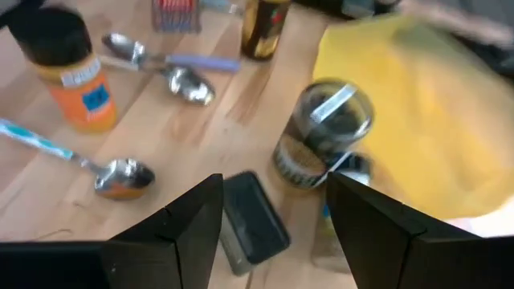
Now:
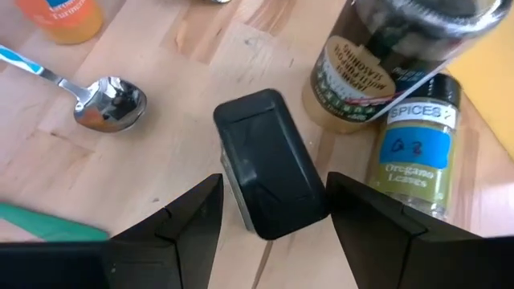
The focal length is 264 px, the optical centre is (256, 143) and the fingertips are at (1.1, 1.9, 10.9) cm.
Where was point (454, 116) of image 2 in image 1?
[368, 182]
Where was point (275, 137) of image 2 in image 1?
[255, 201]
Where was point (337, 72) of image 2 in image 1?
[289, 156]
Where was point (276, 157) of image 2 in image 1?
[257, 214]
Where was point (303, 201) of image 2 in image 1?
[275, 241]
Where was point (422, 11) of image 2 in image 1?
[329, 129]
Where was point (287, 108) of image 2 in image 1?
[258, 181]
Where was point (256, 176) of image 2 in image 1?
[246, 226]
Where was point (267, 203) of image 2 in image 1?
[254, 241]
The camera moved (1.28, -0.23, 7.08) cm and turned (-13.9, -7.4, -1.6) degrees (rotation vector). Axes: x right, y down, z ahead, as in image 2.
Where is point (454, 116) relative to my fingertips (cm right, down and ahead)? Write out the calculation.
Same point in image 1: (368, 182)
Lens distortion: small
Corrected for the turn = (368, 182) rotated by (13.9, 7.4, 1.6) degrees = (409, 122)
Disparity in x = 409 - 454 = -45 px
Pixels from centre = 409 - 256 = 153 px
Depth = (focal length * move right - pixels from centre * move ahead) / disparity = (264 * 1.28 - 153 * 7.08) / (-45) = (337.92 - 1083.24) / (-45) = -745.32 / (-45) = 16.6 cm
Right of the camera: about 12.7 cm
Down from the camera: about -1.7 cm
Offset = (right, down, depth) - fingertips = (12.7, -1.7, 16.6) - (1.1, 1.9, 10.9) = (11.6, -3.6, 5.7) cm
Between the fingers? no
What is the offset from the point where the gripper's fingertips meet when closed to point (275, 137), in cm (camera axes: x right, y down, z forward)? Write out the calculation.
Same point in image 1: (255, 201)
Lens distortion: small, but there's too little parallax to triangulate reliably
Depth by eye: about 10.3 cm
Right of the camera = (x - centre x) * depth / focal length = (275 - 256) * 10.3 / 264 = 0.7 cm
Down from the camera = (y - centre y) * depth / focal length = (137 - 143) * 10.3 / 264 = -0.2 cm
Offset = (right, down, depth) - fingertips = (0.7, -0.2, 10.3) - (1.1, 1.9, 10.9) = (-0.4, -2.1, -0.6) cm
Between the fingers? no
